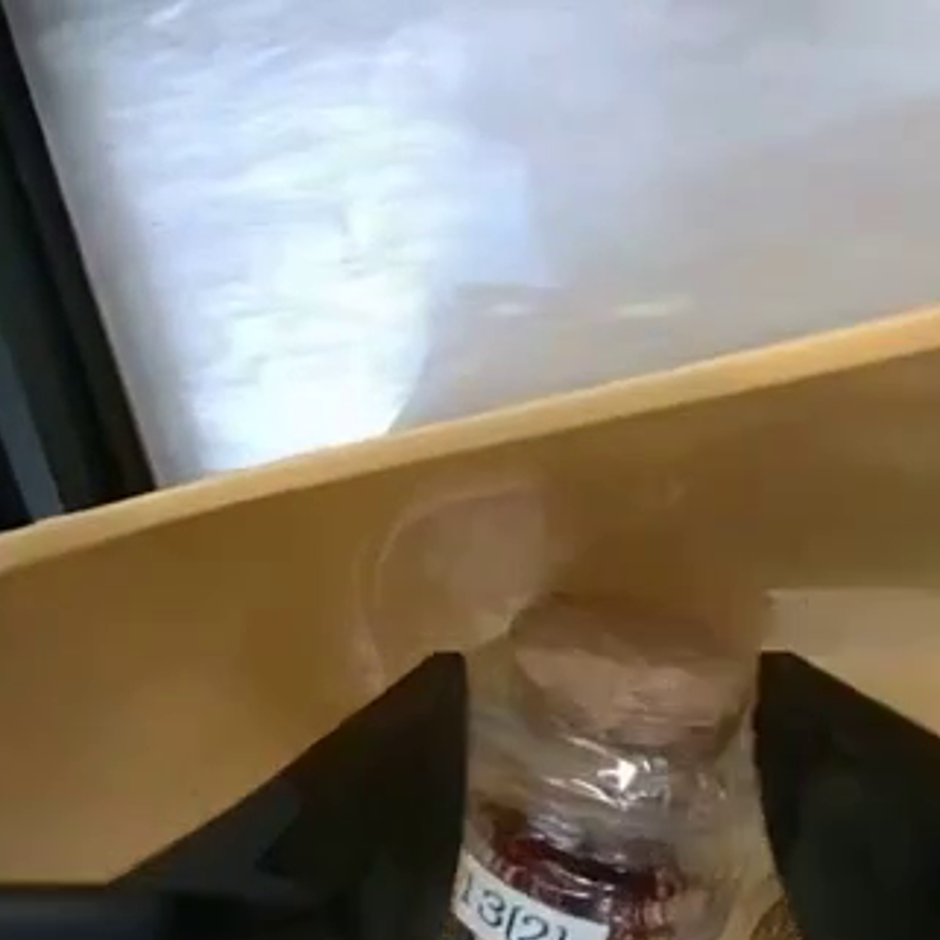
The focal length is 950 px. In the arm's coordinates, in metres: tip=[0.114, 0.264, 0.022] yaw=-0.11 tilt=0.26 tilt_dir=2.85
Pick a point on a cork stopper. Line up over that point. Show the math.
Cork stopper: pixel (633, 672)
Where the gripper would land: (620, 700)
Error right in the image ≈ 0.001 m
Error up in the image ≈ 0.005 m
Image right, in the arm's axes = (cos(yaw), sin(yaw)) = (cos(-0.11), sin(-0.11)) = (0.994, -0.110)
Image up, in the arm's axes = (-sin(yaw), cos(yaw)) = (0.110, 0.994)
Move = error right × image right + error up × image up = 0.001 × (0.994, -0.110) + 0.005 × (0.110, 0.994) = (0.002, 0.005) m
Target = tip + move = (0.114, 0.264) + (0.002, 0.005) = (0.116, 0.269) m
Distance to move = √(0.002² + 0.005²) = 0.005 m
Lined up before the move (within 0.02 m)? 0.005 < 0.02, so yes
